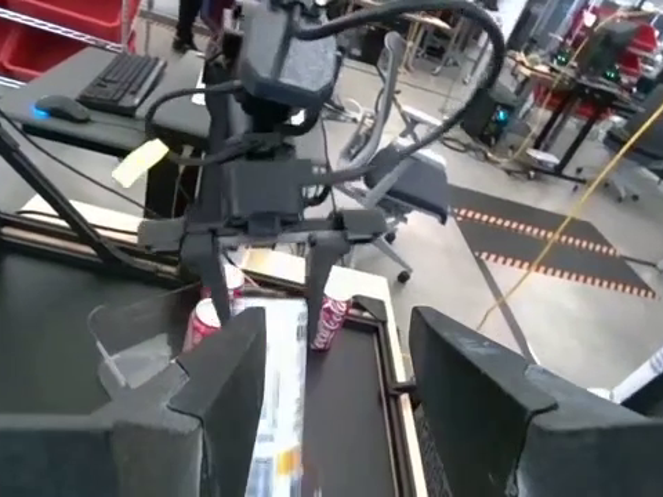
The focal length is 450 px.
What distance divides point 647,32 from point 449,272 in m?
3.43

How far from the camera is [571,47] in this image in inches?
179.82

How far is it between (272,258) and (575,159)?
4.89 m

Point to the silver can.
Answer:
(278,380)

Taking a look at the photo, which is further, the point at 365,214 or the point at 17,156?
the point at 17,156

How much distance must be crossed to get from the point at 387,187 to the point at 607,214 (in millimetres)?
3222

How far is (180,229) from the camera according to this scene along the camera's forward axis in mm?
317

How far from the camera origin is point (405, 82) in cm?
565.2

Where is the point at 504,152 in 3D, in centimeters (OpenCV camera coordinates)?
(179.2, -100.1, 481.3)

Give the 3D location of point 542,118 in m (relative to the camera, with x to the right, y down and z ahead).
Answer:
(2.255, -1.408, 4.997)

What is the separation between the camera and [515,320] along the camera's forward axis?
8.511 ft

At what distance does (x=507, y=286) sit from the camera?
9.398 feet

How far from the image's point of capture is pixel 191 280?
0.80m

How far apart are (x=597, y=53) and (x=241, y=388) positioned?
502.4 cm

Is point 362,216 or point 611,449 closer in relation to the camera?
point 611,449

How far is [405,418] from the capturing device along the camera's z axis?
28.44 inches

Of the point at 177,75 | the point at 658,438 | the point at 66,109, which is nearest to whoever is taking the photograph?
the point at 658,438

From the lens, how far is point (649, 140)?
450.1 cm
